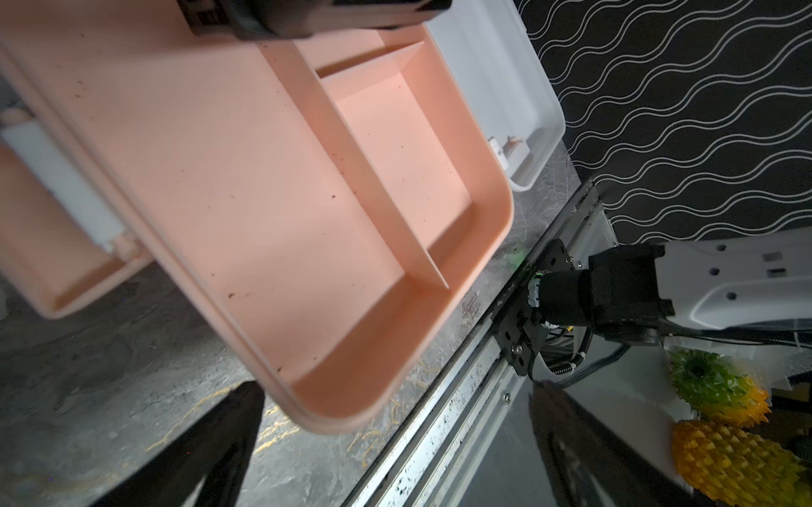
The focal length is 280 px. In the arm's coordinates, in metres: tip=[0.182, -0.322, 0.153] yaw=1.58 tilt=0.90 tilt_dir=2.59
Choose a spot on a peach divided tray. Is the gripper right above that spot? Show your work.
Peach divided tray: pixel (245, 175)
Spot straight below the gripper: (292, 357)
Offset right in the picture ≈ -0.051 m
Offset up in the picture ≈ 0.082 m
Picture right, in the arm's axes = (cos(yaw), sin(yaw)) = (cos(1.58), sin(1.58)) = (-0.009, 1.000)
Picture up, in the arm's axes = (-sin(yaw), cos(yaw)) = (-1.000, -0.009)
Move = offset right × picture right + offset up × picture up = -0.051 × (-0.009, 1.000) + 0.082 × (-1.000, -0.009) = (-0.082, -0.052) m
Goal = tip + move = (0.182, -0.322) + (-0.082, -0.052) = (0.100, -0.374) m
Length of the move = √((-0.082)² + (-0.052)²) = 0.097 m
Lined up (within 0.02 m)? 0.097 ≥ 0.02, so no
